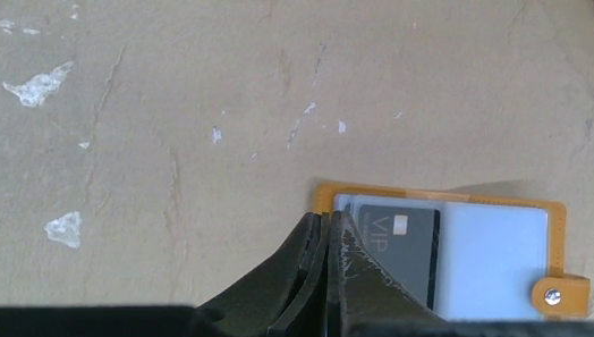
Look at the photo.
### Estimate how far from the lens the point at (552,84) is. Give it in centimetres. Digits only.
31.9

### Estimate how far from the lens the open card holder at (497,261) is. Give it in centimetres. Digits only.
28.0

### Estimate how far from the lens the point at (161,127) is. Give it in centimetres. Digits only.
26.2

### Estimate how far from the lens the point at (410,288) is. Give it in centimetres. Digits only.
27.8

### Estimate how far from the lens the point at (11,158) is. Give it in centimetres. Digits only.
24.7

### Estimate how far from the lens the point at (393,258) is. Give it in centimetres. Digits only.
27.5

